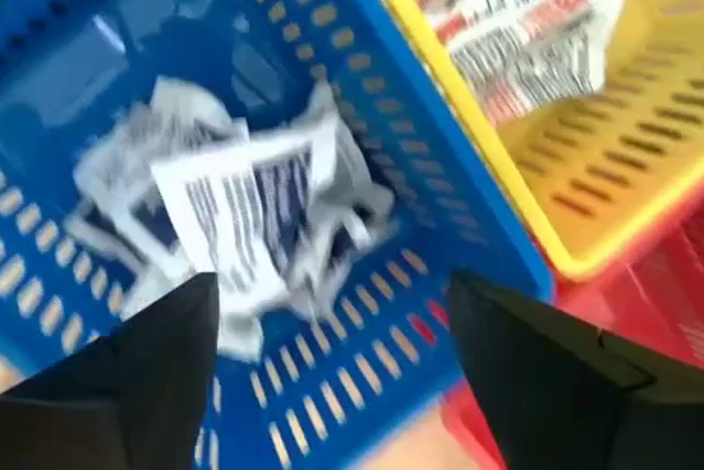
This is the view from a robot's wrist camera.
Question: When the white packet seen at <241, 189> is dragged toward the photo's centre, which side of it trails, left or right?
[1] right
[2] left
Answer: [2] left

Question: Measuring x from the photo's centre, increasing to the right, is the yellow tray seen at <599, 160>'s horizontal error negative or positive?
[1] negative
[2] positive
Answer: [2] positive

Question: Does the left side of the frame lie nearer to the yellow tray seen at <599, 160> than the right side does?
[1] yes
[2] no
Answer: [2] no

